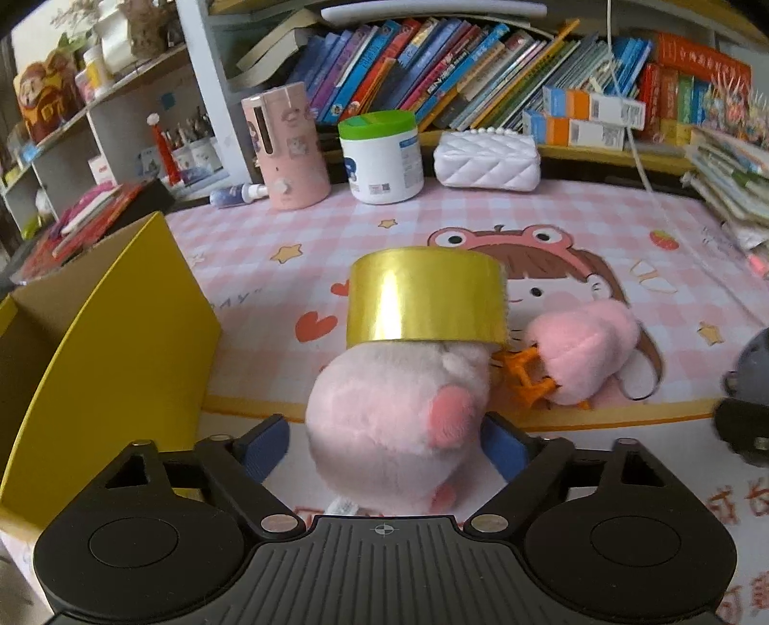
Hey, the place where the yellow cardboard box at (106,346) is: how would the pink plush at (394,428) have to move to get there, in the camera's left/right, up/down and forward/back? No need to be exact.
144 mm left / 25 mm up / 21 mm forward
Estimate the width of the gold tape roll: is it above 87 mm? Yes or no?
no
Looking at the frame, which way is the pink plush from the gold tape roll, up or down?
down
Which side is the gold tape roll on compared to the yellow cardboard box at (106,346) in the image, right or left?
right
